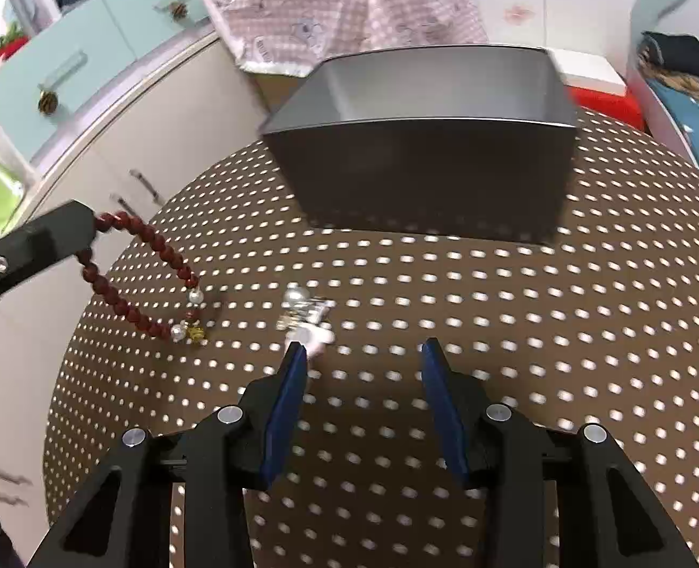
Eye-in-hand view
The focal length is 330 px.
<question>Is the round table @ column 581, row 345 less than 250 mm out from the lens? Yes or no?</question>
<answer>yes</answer>
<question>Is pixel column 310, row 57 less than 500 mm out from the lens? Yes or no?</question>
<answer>no</answer>
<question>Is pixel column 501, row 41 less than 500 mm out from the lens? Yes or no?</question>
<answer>no</answer>
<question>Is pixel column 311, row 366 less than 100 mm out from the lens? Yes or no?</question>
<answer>no</answer>
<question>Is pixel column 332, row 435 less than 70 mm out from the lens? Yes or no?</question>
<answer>no</answer>
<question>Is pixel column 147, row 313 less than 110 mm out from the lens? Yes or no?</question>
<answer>no</answer>
